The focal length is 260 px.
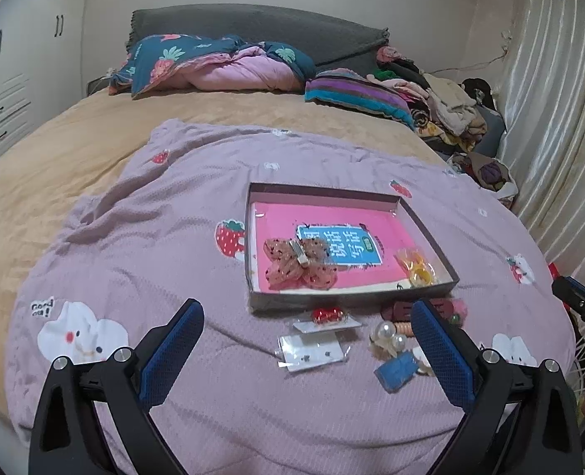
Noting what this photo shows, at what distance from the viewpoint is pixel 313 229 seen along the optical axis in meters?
0.412

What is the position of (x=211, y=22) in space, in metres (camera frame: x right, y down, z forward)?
(-0.668, -1.666, 1.392)

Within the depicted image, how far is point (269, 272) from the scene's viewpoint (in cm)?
31.1

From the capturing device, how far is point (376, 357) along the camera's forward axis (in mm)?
263

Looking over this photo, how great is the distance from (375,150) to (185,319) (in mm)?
774

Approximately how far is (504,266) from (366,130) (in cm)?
74.0

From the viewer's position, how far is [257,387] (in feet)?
0.725

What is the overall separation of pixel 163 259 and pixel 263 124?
2.022 ft

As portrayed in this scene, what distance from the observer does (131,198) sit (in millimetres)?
356

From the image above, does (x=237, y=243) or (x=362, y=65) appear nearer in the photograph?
(x=237, y=243)

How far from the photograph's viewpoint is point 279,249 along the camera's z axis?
13.23 inches

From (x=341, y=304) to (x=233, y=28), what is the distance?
2.115 m

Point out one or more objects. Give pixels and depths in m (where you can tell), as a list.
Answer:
- shallow dark box (349,294): 0.281 m
- yellow packet (416,267): 0.362 m
- earring card (312,351): 0.253 m
- brown mesh bow clip (300,264)

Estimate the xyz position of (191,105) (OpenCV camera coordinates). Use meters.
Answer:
(-0.423, -0.536, 0.891)

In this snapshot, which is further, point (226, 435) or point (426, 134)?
point (426, 134)

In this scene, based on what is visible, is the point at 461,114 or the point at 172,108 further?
the point at 461,114

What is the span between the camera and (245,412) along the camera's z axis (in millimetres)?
199

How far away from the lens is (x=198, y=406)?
195 mm
